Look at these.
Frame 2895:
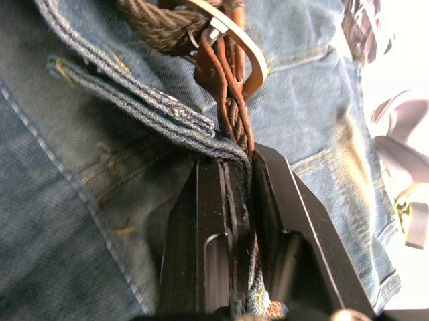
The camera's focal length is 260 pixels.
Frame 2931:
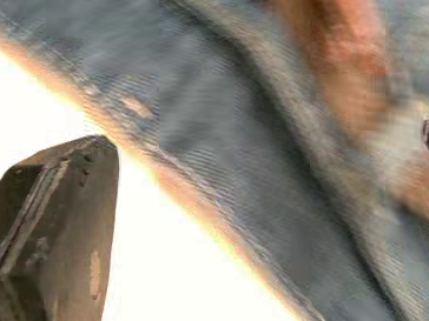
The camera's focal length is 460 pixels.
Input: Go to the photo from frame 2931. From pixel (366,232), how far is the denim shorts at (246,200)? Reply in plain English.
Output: Around 3.5 centimeters.
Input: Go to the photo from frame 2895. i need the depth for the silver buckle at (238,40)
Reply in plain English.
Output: I'd estimate 8.3 centimeters.
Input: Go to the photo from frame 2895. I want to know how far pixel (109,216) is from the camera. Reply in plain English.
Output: 9.0 centimeters, roughly.
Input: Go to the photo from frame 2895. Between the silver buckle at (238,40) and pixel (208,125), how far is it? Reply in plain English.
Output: Best guess: 2.9 centimeters.
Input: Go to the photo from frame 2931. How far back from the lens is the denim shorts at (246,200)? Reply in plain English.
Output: The depth is 13.7 centimeters.
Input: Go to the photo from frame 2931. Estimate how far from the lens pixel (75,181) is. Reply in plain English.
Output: 7.5 centimeters or so.
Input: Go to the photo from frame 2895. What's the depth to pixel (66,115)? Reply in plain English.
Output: 8.9 centimeters.
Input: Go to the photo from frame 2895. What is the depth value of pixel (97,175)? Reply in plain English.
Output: Its depth is about 9.1 centimeters.
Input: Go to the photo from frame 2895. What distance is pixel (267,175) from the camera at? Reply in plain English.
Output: 7.0 centimeters.
